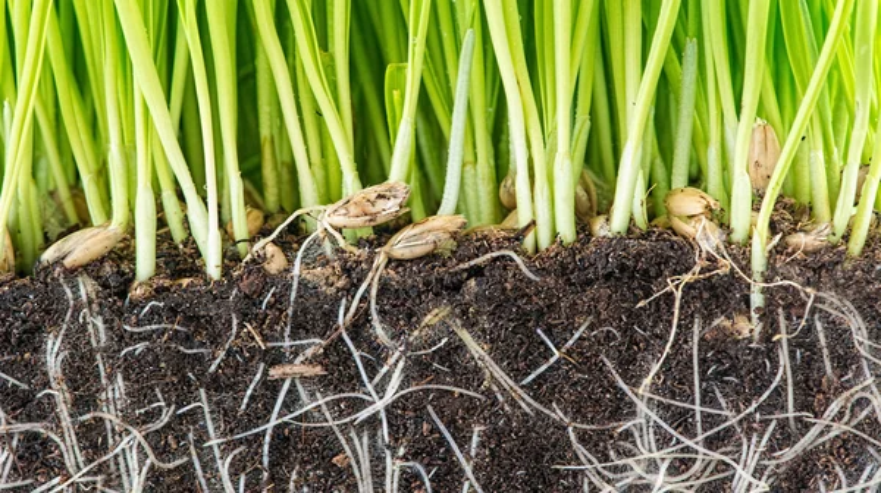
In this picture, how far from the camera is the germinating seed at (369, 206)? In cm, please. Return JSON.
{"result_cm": 12}
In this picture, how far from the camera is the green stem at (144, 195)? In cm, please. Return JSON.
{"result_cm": 12}
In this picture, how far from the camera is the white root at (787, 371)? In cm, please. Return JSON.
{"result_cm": 12}
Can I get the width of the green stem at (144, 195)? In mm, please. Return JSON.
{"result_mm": 2}
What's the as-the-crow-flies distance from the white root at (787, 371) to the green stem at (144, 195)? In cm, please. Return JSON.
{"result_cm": 7}
